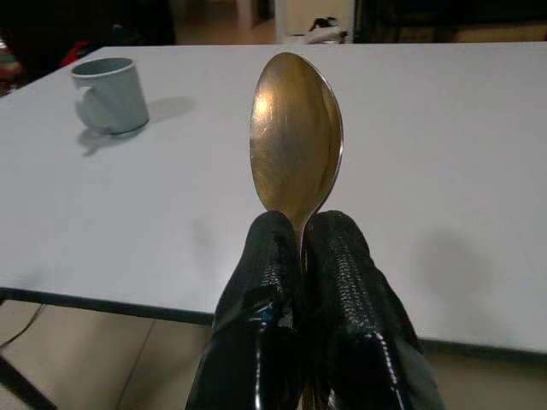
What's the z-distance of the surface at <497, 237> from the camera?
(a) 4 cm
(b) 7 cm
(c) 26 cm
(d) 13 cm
c
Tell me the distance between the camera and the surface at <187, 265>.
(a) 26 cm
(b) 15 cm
a
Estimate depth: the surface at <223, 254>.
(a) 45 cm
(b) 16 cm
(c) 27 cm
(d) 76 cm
c
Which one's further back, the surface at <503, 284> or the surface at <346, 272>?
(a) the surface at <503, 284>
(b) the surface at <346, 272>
a
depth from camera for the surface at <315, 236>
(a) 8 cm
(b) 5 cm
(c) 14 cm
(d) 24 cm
a
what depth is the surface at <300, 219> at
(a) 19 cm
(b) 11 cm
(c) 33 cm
b
